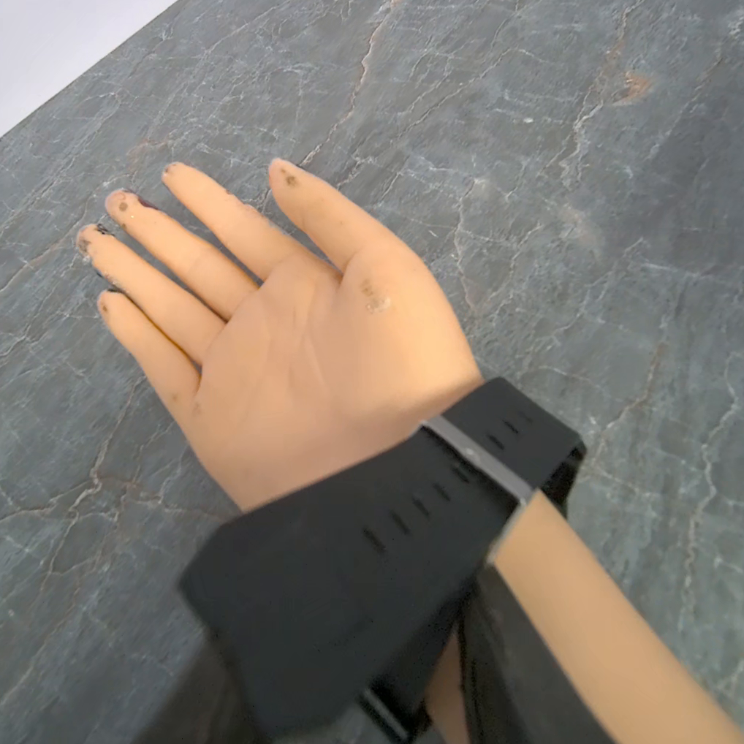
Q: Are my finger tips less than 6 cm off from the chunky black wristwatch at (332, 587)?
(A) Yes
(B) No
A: (A)
